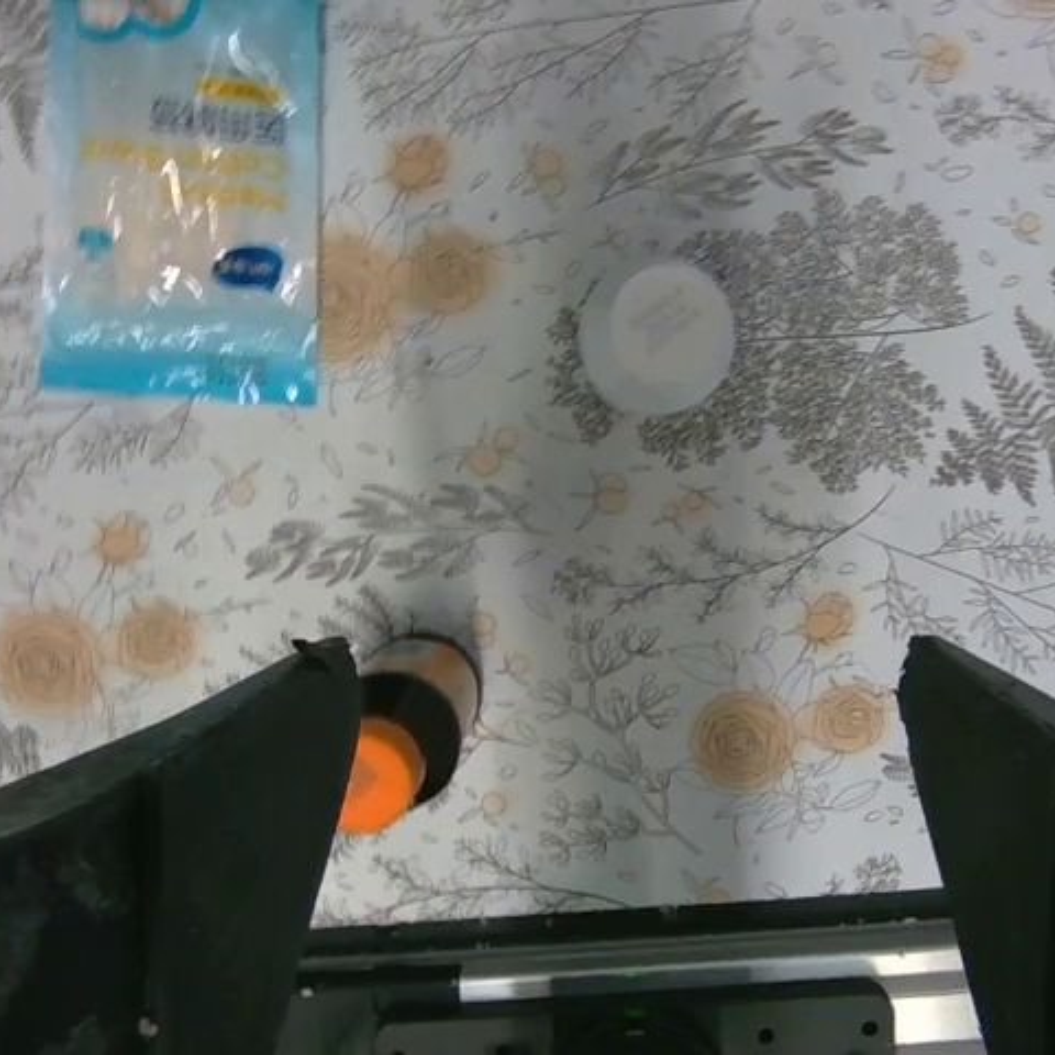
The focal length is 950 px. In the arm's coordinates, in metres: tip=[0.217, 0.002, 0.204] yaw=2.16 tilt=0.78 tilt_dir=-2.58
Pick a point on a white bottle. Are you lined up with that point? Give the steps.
White bottle: pixel (660, 317)
Where the gripper would land if lowered straight down: (620, 537)
Gap right in the picture ≈ 0.010 m
Gap up in the picture ≈ 0.065 m
Picture right, in the arm's axes = (cos(yaw), sin(yaw)) = (cos(2.16), sin(2.16)) = (-0.556, 0.831)
Picture up, in the arm's axes = (-sin(yaw), cos(yaw)) = (-0.831, -0.556)
Move = gap right * picture right + gap up * picture up = 0.010 * (-0.556, 0.831) + 0.065 * (-0.831, -0.556) = (-0.060, -0.028) m
Goal = tip + move = (0.217, 0.002) + (-0.060, -0.028) = (0.157, -0.026) m
Length of the move = sqrt((-0.060)^2 + (-0.028)^2) = 0.066 m
Lined up (within 0.02 m)? 0.066 >= 0.02, so no
